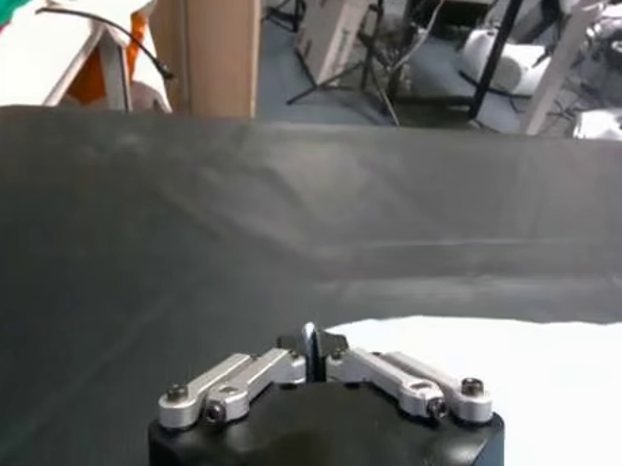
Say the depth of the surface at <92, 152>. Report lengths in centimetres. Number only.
32.6
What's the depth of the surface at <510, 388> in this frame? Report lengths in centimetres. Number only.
22.3
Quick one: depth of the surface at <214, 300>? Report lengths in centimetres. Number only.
24.1
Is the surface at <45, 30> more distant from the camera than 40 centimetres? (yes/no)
yes
